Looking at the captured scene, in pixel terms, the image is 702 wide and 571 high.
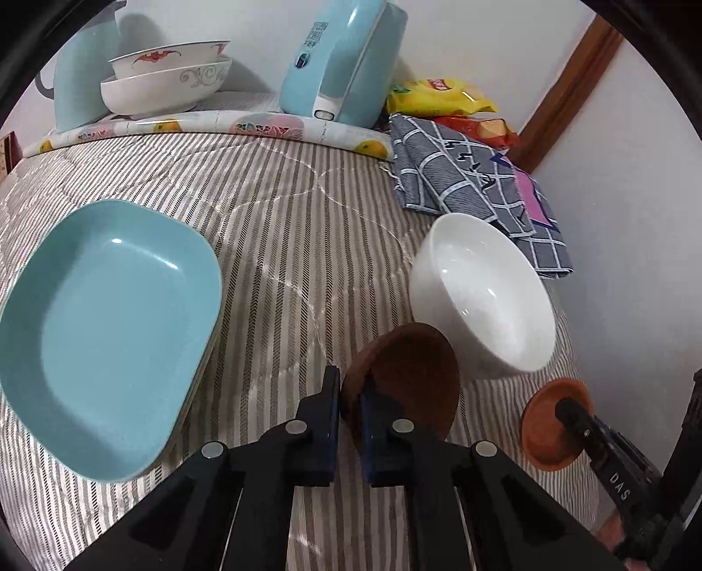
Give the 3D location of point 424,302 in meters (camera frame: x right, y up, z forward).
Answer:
(0.044, 0.002, 0.148)

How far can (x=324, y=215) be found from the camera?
0.710 ft

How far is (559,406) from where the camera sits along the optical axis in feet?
0.489

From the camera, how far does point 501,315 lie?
19.1cm

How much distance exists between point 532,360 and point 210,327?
0.600 ft

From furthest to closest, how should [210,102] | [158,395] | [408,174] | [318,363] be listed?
[210,102] > [408,174] > [318,363] > [158,395]

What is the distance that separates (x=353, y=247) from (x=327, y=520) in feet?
0.618

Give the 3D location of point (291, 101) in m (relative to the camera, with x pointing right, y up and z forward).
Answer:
(-0.070, 0.259, 0.266)

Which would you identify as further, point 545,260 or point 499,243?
point 545,260

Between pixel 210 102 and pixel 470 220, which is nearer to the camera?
pixel 470 220

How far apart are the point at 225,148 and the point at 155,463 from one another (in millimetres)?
278

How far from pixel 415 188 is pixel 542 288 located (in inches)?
6.02

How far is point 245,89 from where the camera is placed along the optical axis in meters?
0.326

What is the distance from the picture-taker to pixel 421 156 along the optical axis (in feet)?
0.750

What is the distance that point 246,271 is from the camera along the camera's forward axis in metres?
0.168

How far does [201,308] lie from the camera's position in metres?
0.120

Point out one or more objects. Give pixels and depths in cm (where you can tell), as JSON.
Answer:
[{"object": "blue kettle", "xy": [342, 61]}, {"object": "dark brown wooden dish", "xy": [407, 374], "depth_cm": 13.2}, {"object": "folded grey checked cloth", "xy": [474, 185]}, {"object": "blue jug", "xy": [83, 74]}, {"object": "large white bowl", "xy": [482, 294], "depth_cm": 19.8}]

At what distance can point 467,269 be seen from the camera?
198 millimetres
